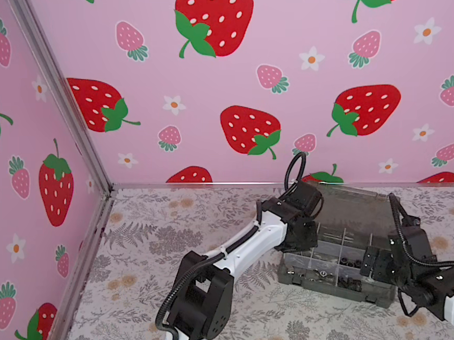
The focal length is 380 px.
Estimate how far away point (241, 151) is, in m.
1.171
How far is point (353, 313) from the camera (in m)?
0.953
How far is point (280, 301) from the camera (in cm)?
97.8
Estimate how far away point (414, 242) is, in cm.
65.1
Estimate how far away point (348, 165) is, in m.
1.214
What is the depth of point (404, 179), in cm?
127.5
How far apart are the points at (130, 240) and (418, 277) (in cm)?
79.2
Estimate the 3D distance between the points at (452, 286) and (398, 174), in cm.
70.7
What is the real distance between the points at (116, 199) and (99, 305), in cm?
37.5
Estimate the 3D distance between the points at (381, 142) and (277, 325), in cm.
62.5
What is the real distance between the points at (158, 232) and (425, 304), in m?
0.770
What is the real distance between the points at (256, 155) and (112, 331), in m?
0.643
